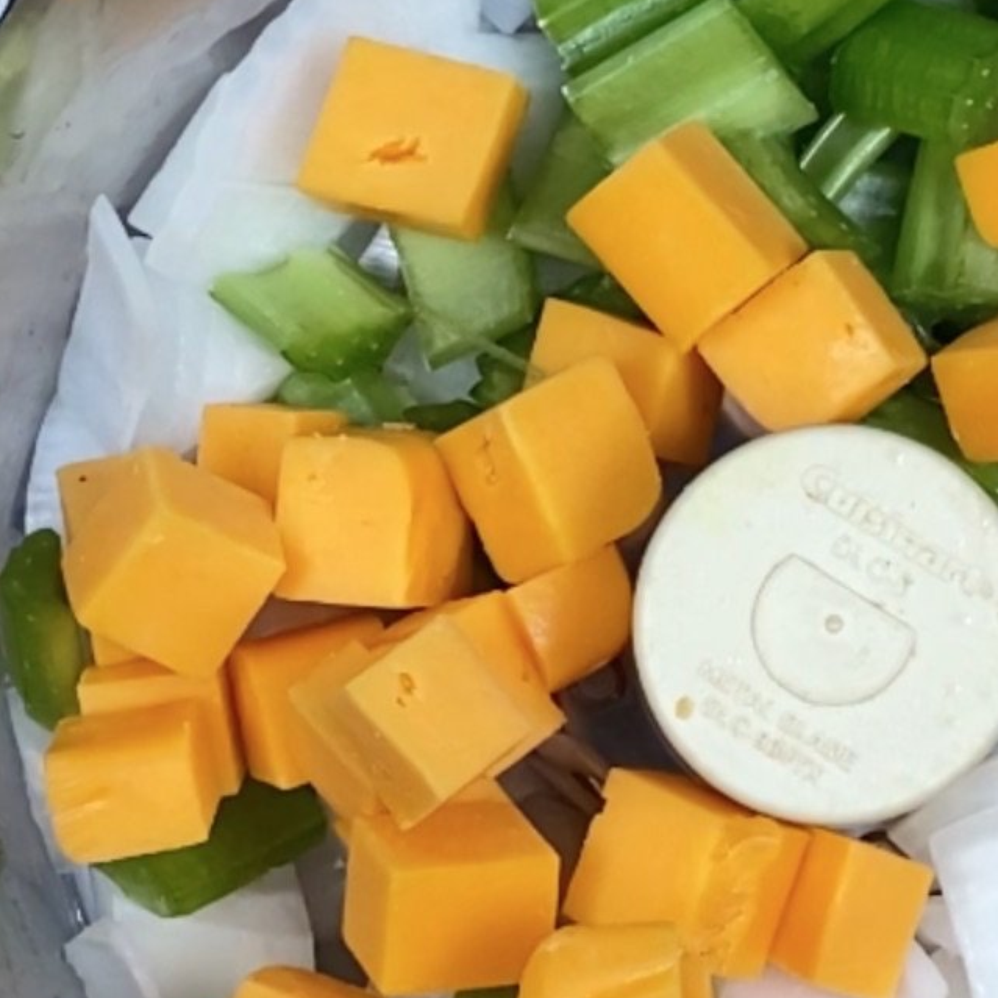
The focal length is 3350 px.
From the image, the width of the white plastic center cap at (833, 623) is estimated at 4.3 cm.
Tip to tip, the chopped celery stalk piece at (687, 85) measures about 2.4 cm.
Measured in 3D, the distance from the chopped celery stalk piece at (687, 85) to the white plastic center cap at (833, 623) is 6.1 cm.
The white plastic center cap at (833, 623) has a depth from the camera of 36.6 cm.
